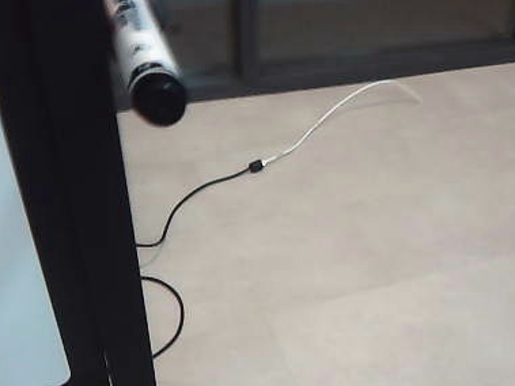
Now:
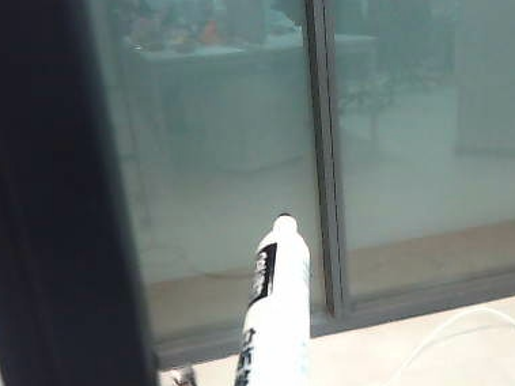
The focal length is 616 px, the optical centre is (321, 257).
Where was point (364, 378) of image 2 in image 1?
[270, 140]
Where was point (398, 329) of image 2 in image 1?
[306, 97]
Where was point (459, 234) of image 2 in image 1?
[377, 1]
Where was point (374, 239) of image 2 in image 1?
out of view
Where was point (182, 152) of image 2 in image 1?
out of view
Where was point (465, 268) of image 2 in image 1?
[379, 40]
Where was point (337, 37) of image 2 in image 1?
out of view
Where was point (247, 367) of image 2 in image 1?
moved
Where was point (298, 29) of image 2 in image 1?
out of view
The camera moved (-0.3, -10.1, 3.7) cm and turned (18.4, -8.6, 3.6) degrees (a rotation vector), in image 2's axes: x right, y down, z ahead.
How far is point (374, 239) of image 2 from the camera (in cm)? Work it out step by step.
Match in image 1: out of view, so can't triangulate
Depth by eye: about 200.7 cm
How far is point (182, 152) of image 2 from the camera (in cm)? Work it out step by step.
Match in image 1: out of view, so can't triangulate
Depth by eye: about 172.6 cm
